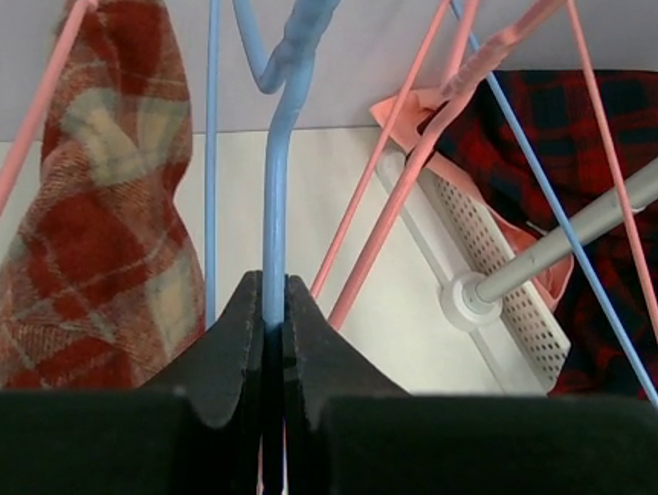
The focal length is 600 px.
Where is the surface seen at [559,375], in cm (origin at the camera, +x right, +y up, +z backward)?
(20.0, -11.0, -53.9)

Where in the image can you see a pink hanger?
(31, 124)

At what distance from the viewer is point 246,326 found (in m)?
0.107

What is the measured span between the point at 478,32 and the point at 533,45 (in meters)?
0.079

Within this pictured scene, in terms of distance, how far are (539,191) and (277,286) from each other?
54.2 centimetres

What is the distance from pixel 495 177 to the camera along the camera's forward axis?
0.595 meters

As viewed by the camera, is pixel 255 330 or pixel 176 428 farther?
pixel 255 330

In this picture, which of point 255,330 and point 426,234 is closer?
point 255,330

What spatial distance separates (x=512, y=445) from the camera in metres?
0.034

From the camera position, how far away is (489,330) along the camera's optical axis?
626mm

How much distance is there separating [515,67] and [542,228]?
18.1 centimetres

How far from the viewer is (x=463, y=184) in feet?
1.962

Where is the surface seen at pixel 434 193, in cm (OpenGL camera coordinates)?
(11.4, 6.0, -65.9)

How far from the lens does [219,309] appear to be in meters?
0.571

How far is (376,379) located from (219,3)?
43.1 centimetres

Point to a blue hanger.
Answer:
[281, 129]

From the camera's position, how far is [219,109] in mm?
602

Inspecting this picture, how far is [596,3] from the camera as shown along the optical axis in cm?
57.9

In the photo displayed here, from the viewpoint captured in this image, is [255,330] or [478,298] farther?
[478,298]
